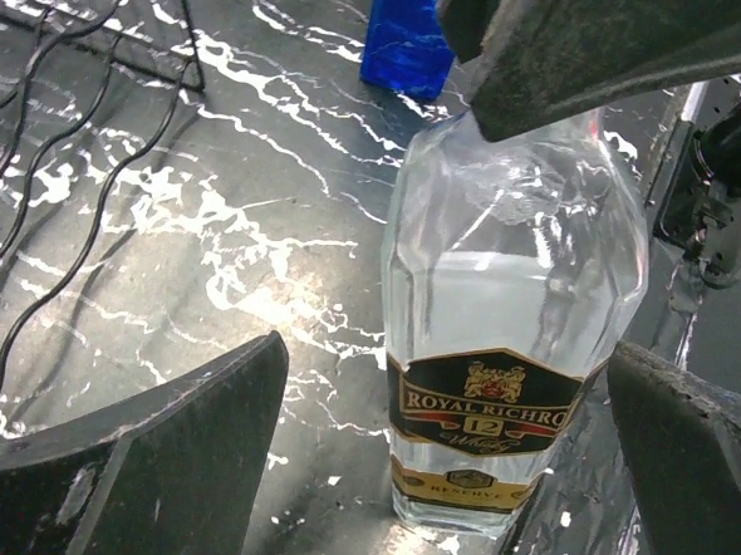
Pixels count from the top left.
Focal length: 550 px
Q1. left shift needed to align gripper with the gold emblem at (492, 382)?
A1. nope

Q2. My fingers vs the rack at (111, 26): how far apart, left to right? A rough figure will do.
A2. left by 22 centimeters

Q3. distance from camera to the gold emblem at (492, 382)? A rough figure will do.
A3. 15 centimeters

